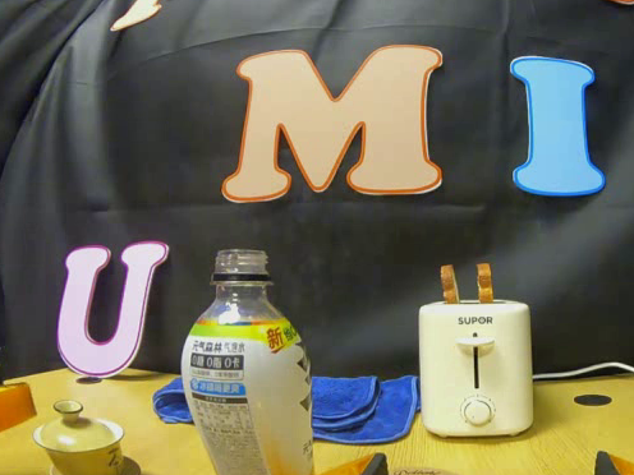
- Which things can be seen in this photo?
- A plastic bottle, a white toaster with two slices of bread, a lidded cup, a blue cloth, a table, a black backdrop and cut-out letters are in view.
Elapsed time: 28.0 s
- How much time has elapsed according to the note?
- 28.0 seconds
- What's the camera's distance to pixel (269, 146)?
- It's roughly 70.6 cm from the lens.
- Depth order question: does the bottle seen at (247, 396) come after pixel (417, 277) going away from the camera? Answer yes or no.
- no
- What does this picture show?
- A wooden table holds a bottle, a toaster with bread in it, a lidded cup and a blue cloth, in front of a black fabric backdrop decorated with large colourful letters.
